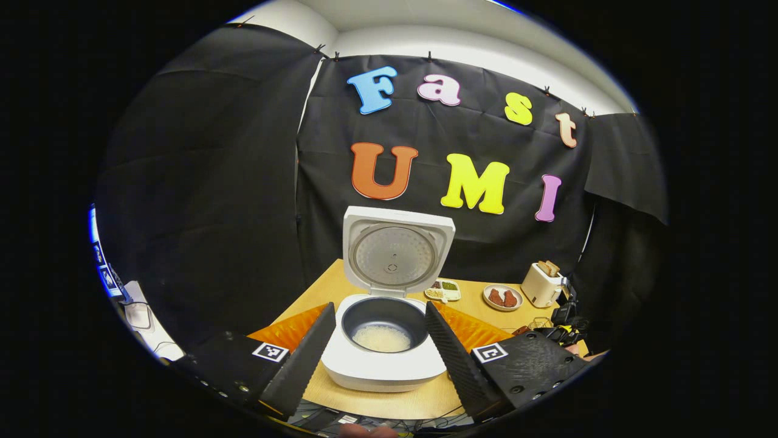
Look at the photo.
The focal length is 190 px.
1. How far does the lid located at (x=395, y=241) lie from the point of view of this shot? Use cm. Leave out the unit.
39.5
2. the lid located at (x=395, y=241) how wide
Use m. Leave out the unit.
0.223
